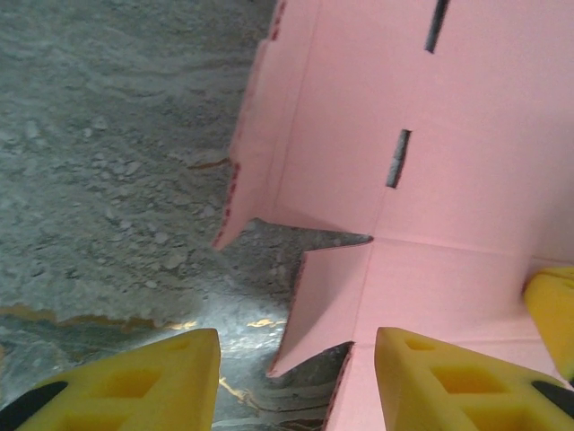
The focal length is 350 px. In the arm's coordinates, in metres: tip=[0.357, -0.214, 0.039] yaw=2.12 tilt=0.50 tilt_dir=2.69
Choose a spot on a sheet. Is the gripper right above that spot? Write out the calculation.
Sheet: at (448, 135)
Going straight down, the gripper lands at: (266, 313)
Error right in the image: about 0.069 m
Error up in the image: about 0.056 m
Image right, in the arm's axes = (cos(yaw), sin(yaw)) = (cos(2.12), sin(2.12)) = (-0.522, 0.853)
Image up, in the arm's axes = (-sin(yaw), cos(yaw)) = (-0.853, -0.522)
Move = error right * image right + error up * image up = 0.069 * (-0.522, 0.853) + 0.056 * (-0.853, -0.522) = (-0.084, 0.030) m
Target = tip + move = (0.357, -0.214) + (-0.084, 0.030) = (0.273, -0.184) m
Length of the move = sqrt((-0.084)^2 + 0.030^2) = 0.089 m
Lined up (within 0.02 m)? 0.089 >= 0.02, so no
